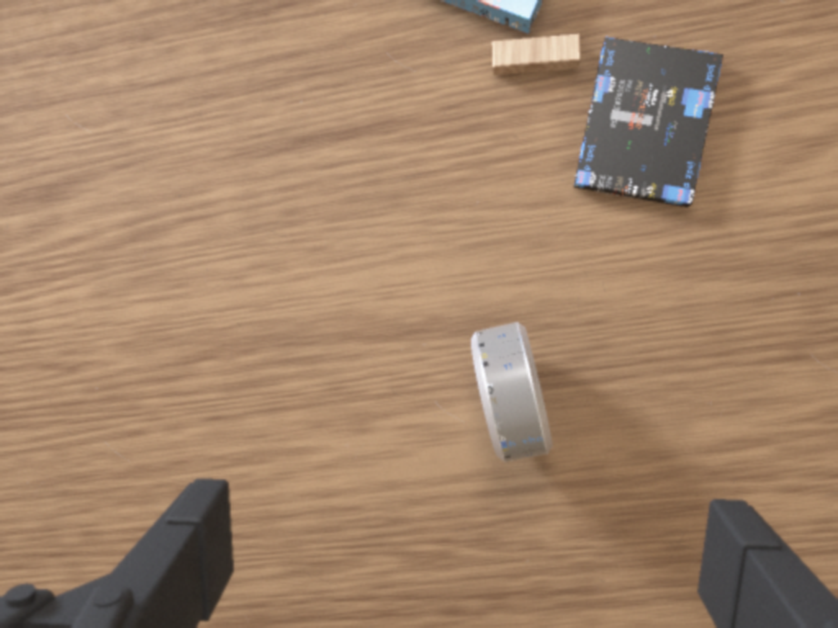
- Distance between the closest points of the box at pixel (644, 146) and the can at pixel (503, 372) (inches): 4.1
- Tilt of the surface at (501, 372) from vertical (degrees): 68
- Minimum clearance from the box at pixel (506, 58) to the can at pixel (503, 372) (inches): 7.0
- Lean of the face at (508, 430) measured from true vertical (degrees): 64
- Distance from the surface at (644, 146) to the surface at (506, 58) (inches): 4.4
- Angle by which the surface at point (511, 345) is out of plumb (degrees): 45
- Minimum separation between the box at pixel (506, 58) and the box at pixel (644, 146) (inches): 0.5
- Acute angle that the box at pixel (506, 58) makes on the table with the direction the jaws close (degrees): 4
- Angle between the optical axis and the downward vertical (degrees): 8
